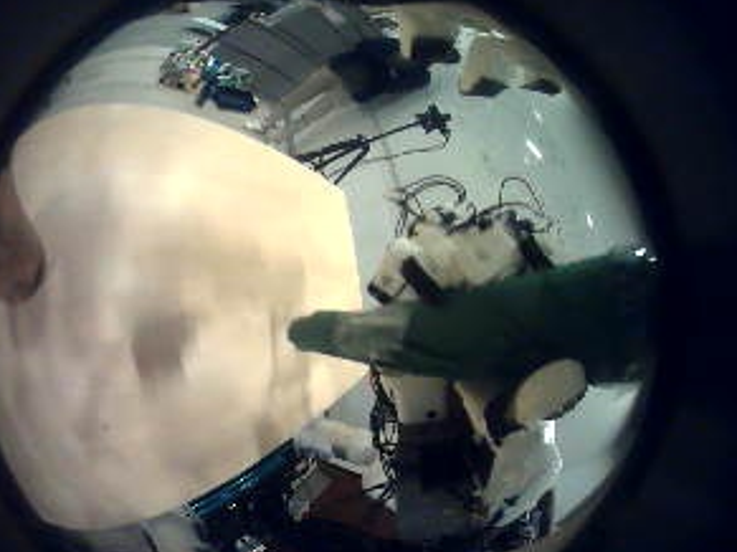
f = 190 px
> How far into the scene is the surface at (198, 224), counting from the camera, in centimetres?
21.2 centimetres
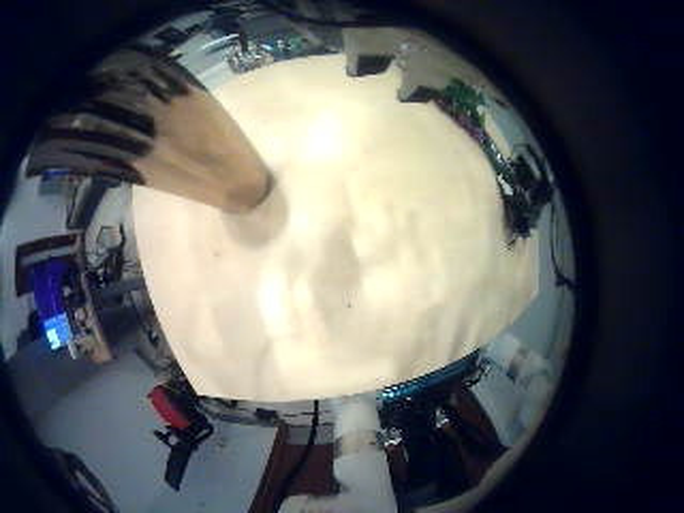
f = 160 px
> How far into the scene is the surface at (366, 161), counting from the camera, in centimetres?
19.7 centimetres
